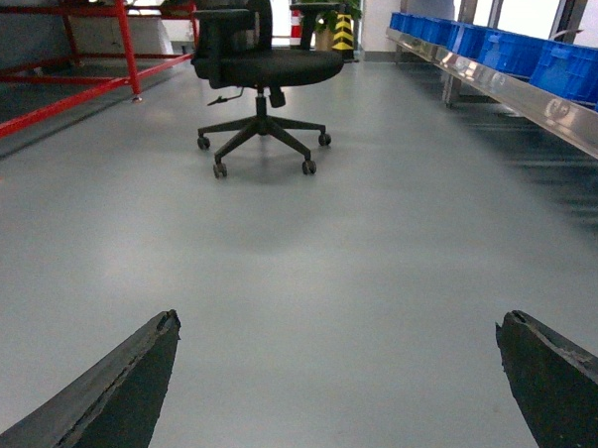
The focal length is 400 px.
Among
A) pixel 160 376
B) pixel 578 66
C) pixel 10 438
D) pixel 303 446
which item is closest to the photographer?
pixel 10 438

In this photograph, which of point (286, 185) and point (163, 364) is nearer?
point (163, 364)

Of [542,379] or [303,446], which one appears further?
[303,446]

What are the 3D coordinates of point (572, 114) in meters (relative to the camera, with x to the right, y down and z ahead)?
(0.822, -0.330, 1.189)

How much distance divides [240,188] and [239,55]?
1.931 feet

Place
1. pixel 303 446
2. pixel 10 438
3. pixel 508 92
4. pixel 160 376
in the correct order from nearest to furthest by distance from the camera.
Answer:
pixel 10 438, pixel 160 376, pixel 303 446, pixel 508 92

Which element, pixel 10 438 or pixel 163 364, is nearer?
pixel 10 438

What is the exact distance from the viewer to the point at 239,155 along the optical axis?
1.880m

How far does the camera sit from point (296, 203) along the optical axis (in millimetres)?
1445

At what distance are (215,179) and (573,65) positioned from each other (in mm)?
1324

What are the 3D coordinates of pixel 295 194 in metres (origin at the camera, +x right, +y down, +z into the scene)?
(-0.015, -0.110, 1.512)

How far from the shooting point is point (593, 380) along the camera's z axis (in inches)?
2.75

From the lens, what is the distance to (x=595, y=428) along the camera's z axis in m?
0.068

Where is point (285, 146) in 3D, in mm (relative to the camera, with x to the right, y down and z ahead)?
(-70, -390, 2000)

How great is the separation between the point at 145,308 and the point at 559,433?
99.6cm

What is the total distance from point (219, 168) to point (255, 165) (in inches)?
7.60

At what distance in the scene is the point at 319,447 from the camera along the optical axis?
667 millimetres

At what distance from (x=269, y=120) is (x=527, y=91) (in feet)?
3.352

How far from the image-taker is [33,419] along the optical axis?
2.66 inches

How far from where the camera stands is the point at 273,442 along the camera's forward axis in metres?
0.673

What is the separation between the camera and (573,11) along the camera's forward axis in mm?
2348

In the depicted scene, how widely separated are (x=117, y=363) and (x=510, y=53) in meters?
1.951

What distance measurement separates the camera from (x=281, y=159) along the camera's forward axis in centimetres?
184.3
